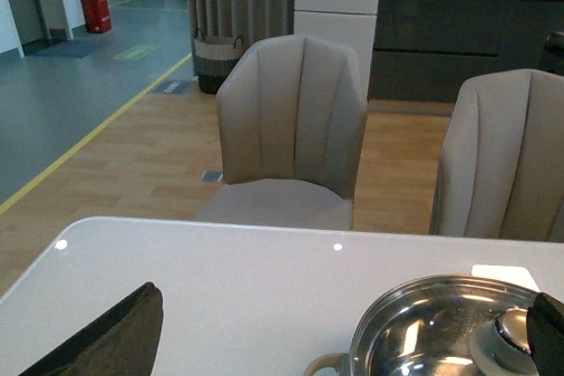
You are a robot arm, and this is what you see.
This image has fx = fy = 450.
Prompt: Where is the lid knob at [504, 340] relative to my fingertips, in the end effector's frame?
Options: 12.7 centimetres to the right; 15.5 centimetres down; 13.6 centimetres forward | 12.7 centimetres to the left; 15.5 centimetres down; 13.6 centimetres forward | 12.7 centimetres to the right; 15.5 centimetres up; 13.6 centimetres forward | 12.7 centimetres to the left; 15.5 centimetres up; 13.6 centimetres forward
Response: 12.7 centimetres to the right; 15.5 centimetres down; 13.6 centimetres forward

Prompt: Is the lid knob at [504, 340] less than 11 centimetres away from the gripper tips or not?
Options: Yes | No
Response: No

